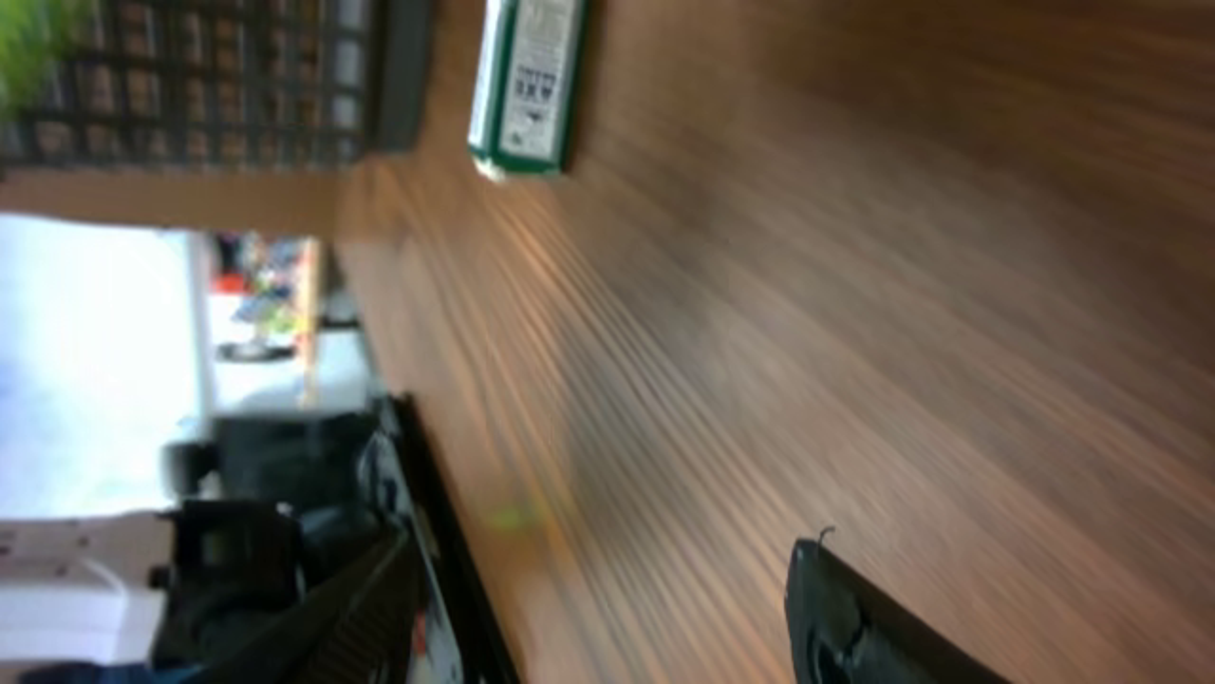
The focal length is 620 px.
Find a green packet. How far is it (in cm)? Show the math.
Location: (534, 27)
Opposite edges: (476, 81), (572, 94)
Size in the image = √((572 − 476)² + (94 − 81)²) = 97 px
Actual size ≈ 3.8 cm
Distance = focal length × actual size ÷ size in the image = 620 × 3.8 ÷ 97 = 24.3 cm
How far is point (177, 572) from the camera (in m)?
0.313
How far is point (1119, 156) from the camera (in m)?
0.102
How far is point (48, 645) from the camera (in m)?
0.274
